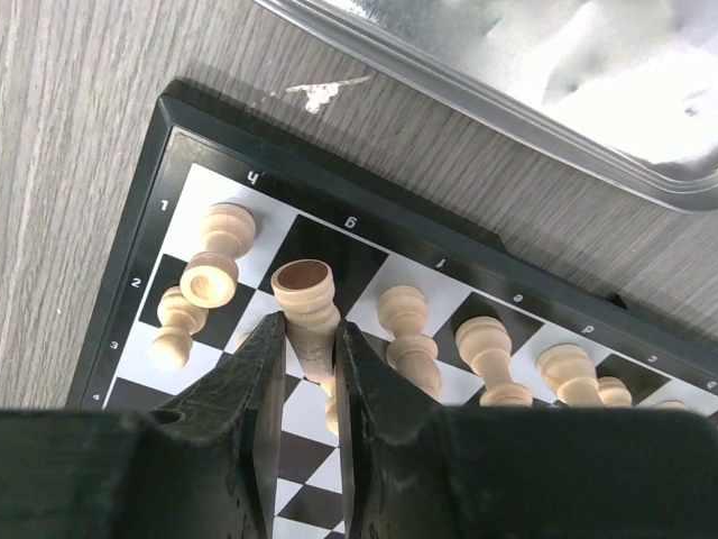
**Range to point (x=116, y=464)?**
3.2 cm

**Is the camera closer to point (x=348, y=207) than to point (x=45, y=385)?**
yes

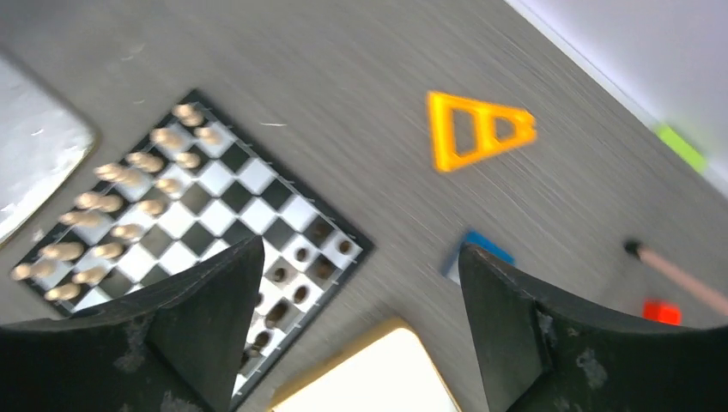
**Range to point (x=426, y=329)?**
44.0 cm

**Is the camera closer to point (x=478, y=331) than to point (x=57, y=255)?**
yes

